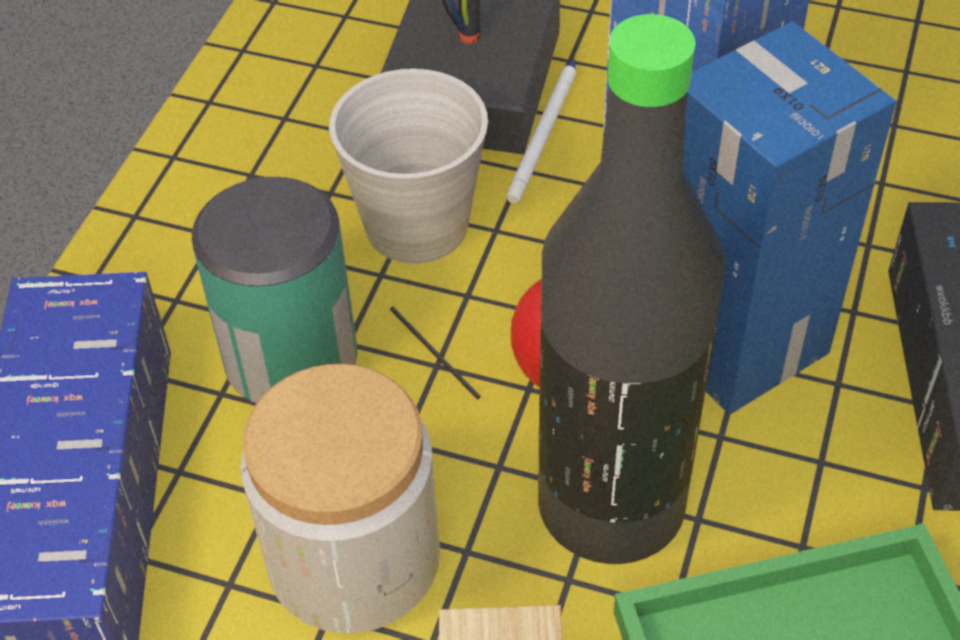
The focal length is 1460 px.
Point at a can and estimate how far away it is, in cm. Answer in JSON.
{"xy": [274, 281], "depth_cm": 70.6}
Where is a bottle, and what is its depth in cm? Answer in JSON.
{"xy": [628, 316], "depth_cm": 57.9}
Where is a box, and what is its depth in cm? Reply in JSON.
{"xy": [781, 199], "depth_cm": 65.8}
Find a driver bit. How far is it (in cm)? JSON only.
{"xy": [435, 353], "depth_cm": 80.8}
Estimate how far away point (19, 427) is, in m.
0.700
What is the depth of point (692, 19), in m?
0.725
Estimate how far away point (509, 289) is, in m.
0.840
